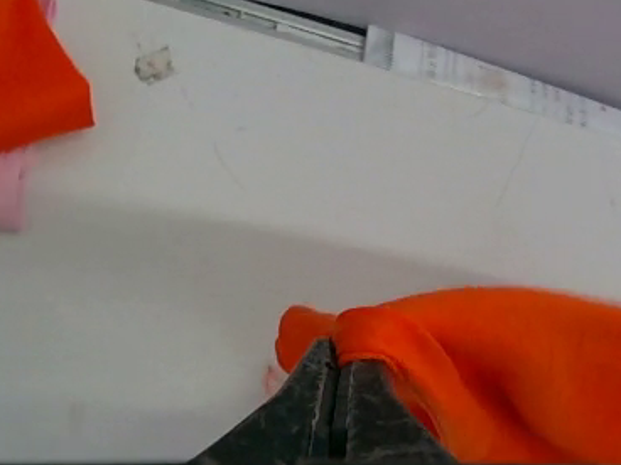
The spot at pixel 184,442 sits 380 millimeters from the camera.
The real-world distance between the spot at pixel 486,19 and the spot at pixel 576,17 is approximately 69 millimeters.
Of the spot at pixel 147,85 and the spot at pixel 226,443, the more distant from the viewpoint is the spot at pixel 147,85.
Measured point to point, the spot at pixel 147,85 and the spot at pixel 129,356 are 182 millimeters apart.
